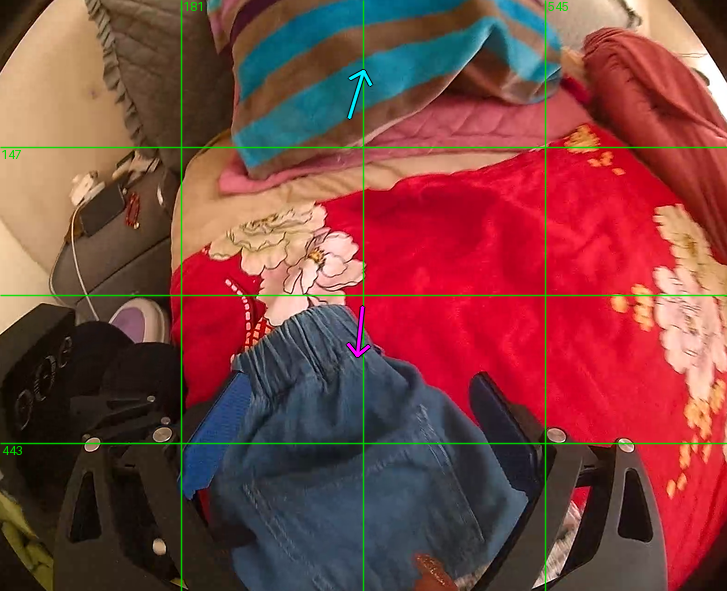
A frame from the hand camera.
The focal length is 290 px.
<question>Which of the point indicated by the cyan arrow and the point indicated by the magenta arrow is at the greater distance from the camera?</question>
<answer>the point indicated by the cyan arrow</answer>
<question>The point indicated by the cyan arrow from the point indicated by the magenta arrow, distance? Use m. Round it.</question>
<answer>0.29 metres</answer>
